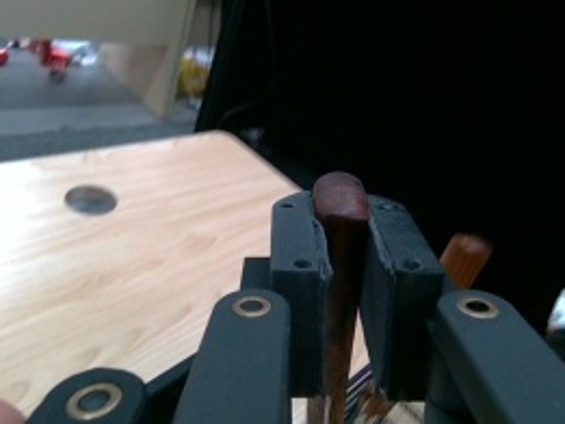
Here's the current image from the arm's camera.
Q: The point at column 280, row 85 or the point at column 548, row 390: which one is nearer the camera?
A: the point at column 548, row 390
B: the point at column 280, row 85
A: A
Q: Which sits in front relative to the camera, the point at column 527, row 338 or the point at column 100, row 306?
A: the point at column 100, row 306
B: the point at column 527, row 338
A: B
Q: Depth reading at the point at column 148, row 249?
A: 0.647 m
B: 0.444 m
C: 0.305 m
A: B
Q: Of the point at column 100, row 221 and the point at column 226, row 117, which is a longer way from the camera?
A: the point at column 226, row 117
B: the point at column 100, row 221
A: A
Q: How long would a straight line from the point at column 280, row 85 to the point at column 226, row 117 be?
A: 0.385 m
B: 0.231 m
A: B
